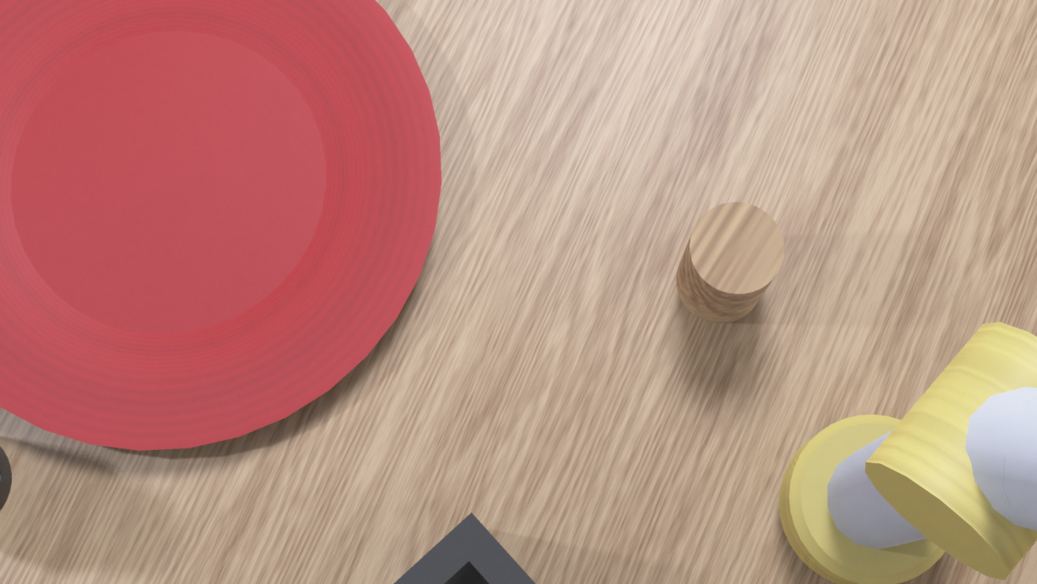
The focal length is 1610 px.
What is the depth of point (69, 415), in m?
0.673
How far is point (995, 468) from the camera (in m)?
0.444
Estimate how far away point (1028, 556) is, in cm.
67.3
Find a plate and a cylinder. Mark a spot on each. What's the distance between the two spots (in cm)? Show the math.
Plate: pixel (203, 209), depth ≈ 70.1 cm
Cylinder: pixel (729, 261), depth ≈ 63.9 cm
Difference in the image plane ≈ 22.2 cm
Depth difference = 70.1 - 63.9 = 6.2 cm
Total distance = √(difference in the image plane² + depth difference²) = √(22.2² + 6.2²) = 23.0 cm
